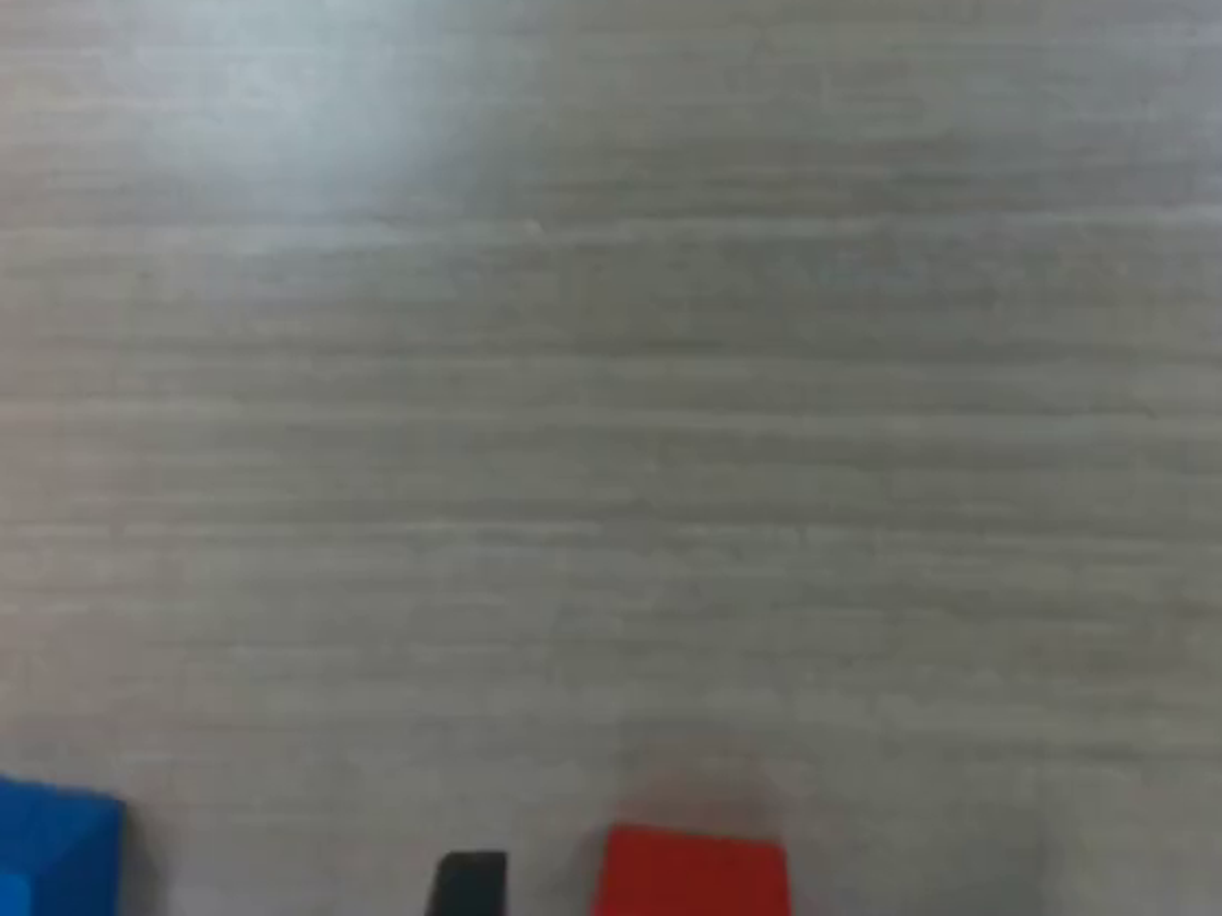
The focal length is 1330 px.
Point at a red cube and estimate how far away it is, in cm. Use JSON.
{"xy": [672, 886], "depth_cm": 17.4}
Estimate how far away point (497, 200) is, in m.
0.180
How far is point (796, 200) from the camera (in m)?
0.177
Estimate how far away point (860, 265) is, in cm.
17.7
